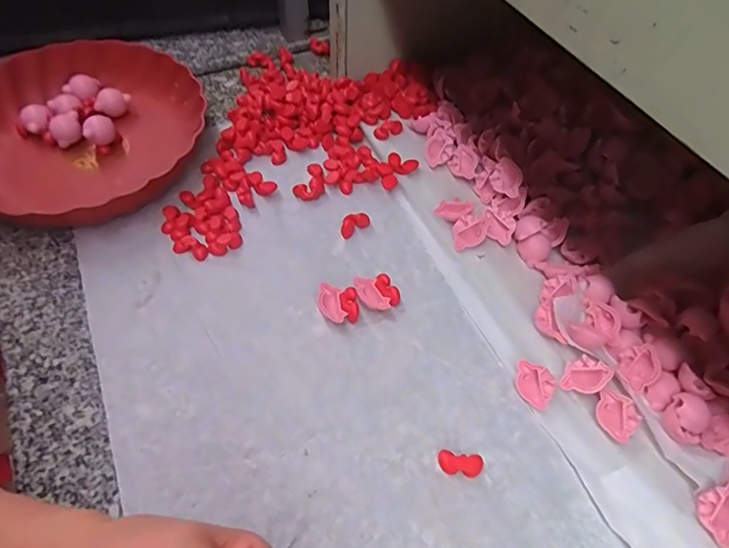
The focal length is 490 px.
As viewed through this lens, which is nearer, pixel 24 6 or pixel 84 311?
pixel 84 311

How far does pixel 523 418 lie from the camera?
37.9cm

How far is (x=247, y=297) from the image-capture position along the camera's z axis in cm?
42.3

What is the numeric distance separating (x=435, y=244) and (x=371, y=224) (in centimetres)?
6.5

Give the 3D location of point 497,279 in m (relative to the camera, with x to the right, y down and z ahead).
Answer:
(0.119, 0.005, 0.440)

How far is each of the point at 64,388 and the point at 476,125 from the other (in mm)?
439

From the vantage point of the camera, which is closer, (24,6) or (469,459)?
(469,459)

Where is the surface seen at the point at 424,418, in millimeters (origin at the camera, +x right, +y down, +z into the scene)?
(46, 110, 375)

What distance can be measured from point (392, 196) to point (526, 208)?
132 millimetres

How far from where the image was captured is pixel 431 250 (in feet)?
1.527

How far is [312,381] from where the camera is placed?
388 millimetres

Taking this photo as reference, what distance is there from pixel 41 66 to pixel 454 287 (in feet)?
1.699

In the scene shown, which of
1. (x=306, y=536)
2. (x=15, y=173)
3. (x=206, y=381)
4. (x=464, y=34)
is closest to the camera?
(x=306, y=536)

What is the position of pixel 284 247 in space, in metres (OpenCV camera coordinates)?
(-0.075, -0.025, 0.457)

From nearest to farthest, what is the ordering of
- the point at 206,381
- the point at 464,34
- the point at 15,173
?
the point at 206,381
the point at 15,173
the point at 464,34

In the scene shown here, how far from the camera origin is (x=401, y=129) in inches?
20.83

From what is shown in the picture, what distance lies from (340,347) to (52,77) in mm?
464

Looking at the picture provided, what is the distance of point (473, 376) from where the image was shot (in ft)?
1.292

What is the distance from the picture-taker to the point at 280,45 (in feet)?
2.032

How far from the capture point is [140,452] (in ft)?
1.162

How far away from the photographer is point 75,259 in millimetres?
438

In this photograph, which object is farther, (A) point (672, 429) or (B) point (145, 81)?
(B) point (145, 81)

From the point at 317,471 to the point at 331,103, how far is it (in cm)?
36.8
